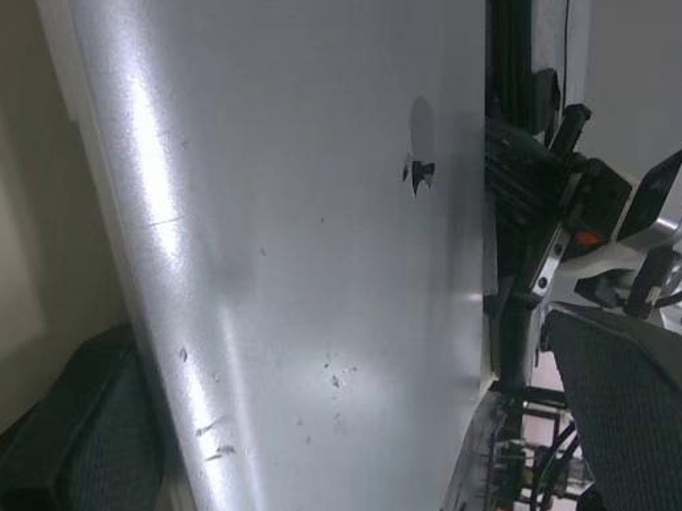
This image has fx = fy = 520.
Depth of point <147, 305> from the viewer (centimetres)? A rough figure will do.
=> ~7 cm.
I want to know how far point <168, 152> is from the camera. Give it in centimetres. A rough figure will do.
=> ~7 cm.
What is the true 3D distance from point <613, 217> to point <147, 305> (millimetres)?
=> ~236 mm.
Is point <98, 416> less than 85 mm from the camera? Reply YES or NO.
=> YES.
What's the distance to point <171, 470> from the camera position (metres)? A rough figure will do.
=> ~0.08 m.
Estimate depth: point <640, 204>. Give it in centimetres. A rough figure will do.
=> ~24 cm.
